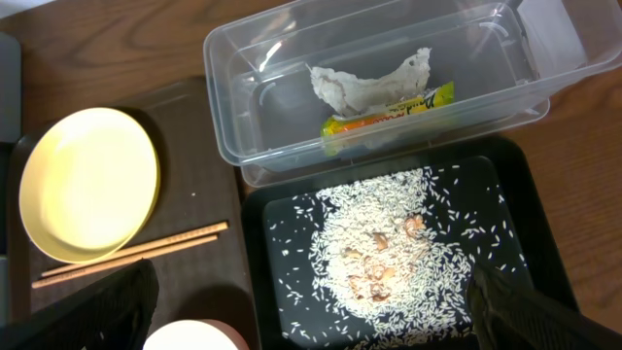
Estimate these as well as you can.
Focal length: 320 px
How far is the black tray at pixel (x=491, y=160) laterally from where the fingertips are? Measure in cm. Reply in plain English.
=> My estimate is 18.3 cm to the right.
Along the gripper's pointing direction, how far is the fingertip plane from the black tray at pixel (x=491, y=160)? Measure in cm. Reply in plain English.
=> That'd be 22.3 cm.
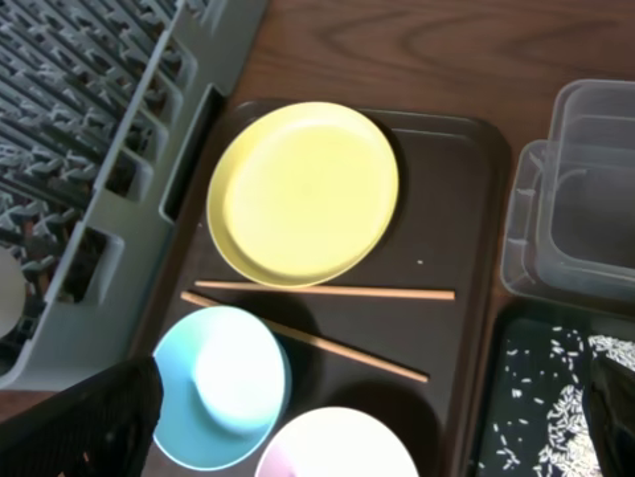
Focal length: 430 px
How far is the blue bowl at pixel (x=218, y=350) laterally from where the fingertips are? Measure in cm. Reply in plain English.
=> My estimate is 13.0 cm to the left.
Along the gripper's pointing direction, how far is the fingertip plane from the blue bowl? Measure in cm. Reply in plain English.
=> That'd be 22.6 cm.
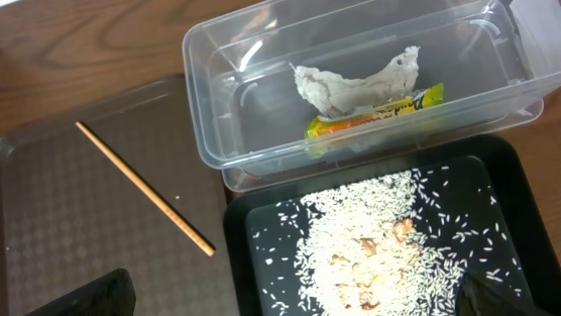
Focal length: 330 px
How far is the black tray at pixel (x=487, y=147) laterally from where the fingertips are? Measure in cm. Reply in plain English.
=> My estimate is 18.4 cm to the right.
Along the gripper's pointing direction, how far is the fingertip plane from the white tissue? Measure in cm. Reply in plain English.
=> That'd be 26.5 cm.
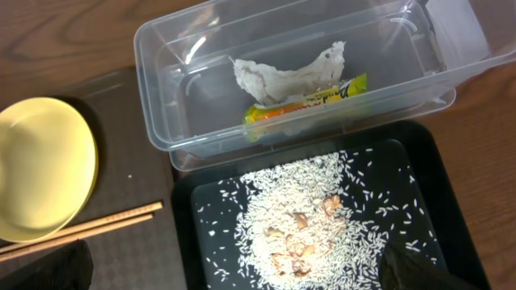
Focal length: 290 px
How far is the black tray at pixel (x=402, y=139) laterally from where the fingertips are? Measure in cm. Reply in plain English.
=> My estimate is 18.6 cm to the right.
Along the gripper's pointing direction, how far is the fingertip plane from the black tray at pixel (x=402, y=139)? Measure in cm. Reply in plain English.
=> That'd be 22.9 cm.
